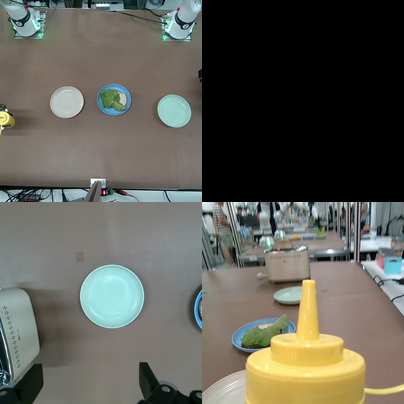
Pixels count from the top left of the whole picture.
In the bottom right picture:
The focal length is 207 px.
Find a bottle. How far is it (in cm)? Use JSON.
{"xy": [305, 394], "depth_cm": 7.6}
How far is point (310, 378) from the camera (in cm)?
7.6
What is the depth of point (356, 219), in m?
1.444
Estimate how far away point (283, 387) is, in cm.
7.6
